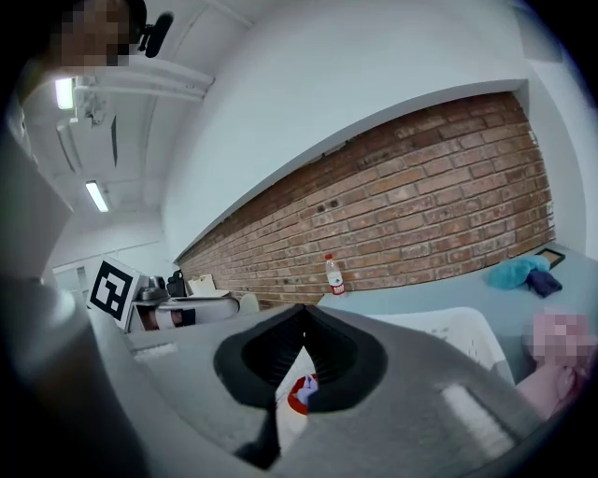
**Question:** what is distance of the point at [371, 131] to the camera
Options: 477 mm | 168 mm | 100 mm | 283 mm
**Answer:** 477 mm

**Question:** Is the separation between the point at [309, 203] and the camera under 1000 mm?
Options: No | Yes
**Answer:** Yes

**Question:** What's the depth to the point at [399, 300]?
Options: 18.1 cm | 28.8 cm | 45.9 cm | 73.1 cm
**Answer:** 45.9 cm

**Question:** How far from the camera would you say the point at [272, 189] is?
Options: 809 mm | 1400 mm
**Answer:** 809 mm

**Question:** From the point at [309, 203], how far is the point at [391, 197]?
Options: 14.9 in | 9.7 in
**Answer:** 14.9 in

